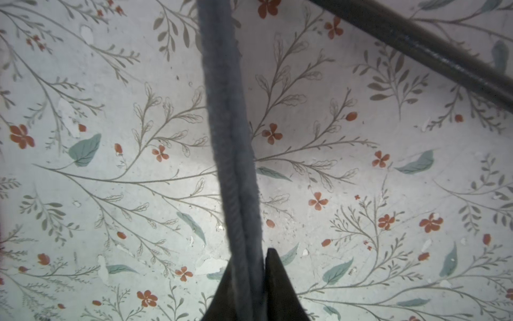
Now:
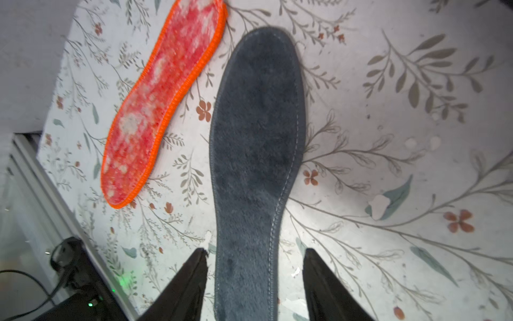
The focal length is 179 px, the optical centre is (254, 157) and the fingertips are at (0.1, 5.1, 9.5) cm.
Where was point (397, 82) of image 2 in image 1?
[184, 38]
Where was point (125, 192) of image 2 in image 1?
out of view
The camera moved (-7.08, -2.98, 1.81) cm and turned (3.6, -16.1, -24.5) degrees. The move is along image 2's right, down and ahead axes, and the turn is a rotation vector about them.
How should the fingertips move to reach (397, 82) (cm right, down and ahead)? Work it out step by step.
Match in image 1: (184, 38)
Lens distortion: small
Corrected for the turn = (184, 38) rotated by (-3.6, 16.1, 24.5) degrees = (286, 50)
Disparity in x = 286 - 397 = -111 px
Pixels from centre = 286 - 254 = 32 px
Depth = (focal length · move right - pixels from centre · move ahead) / disparity = (179 · (-7.08) - 32 · 1.81) / (-111) = (-1267.32 - 57.92) / (-111) = -1325.24 / (-111) = 11.9 cm
Right of the camera ≈ 9.5 cm
Down from the camera ≈ -4.7 cm
From the fingertips = (right, down, depth) - fingertips = (9.5, -4.7, 11.9) - (0.1, 5.1, 9.5) = (9.4, -9.8, 2.4) cm
Would closing now pinch that exact spot? no
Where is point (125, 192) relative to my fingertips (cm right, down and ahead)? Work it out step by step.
Match in image 1: out of view, so can't triangulate
Depth by eye ≈ 20.6 cm
Right of the camera ≈ -14.8 cm
Down from the camera ≈ 3.8 cm
From the fingertips = (right, down, depth) - fingertips = (-14.8, 3.8, 20.6) - (0.1, 5.1, 9.5) = (-14.9, -1.3, 11.1) cm
Would closing now pinch that exact spot? no
